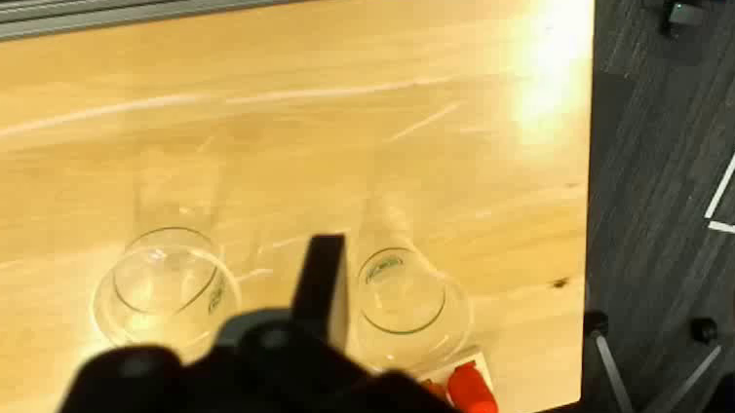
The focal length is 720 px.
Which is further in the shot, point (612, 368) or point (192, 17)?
point (612, 368)

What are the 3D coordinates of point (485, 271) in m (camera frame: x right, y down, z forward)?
(0.105, 0.058, 0.625)

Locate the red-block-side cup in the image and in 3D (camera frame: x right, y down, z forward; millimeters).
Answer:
(405, 303), at (33, 86, 626)

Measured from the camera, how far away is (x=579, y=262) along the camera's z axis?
25.00 inches

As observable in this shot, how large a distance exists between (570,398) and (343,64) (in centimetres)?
40.4

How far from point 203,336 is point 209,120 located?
0.19 m

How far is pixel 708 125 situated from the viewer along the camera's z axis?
4.770 ft

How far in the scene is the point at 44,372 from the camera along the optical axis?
1.982 ft

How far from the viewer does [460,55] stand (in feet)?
1.80

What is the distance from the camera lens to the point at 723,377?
1.74m

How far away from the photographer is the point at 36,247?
1.849 feet

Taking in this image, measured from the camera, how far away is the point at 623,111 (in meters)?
1.42

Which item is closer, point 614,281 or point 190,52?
point 190,52

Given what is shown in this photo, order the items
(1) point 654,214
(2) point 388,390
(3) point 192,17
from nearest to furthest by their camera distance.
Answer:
(2) point 388,390 < (3) point 192,17 < (1) point 654,214

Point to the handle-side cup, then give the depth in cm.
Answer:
(166, 283), 59.0 cm

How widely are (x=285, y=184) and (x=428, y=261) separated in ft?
0.46

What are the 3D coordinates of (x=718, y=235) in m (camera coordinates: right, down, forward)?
(0.801, 0.065, 1.569)

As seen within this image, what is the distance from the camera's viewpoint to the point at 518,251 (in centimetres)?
62.2

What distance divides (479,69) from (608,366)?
1297 mm
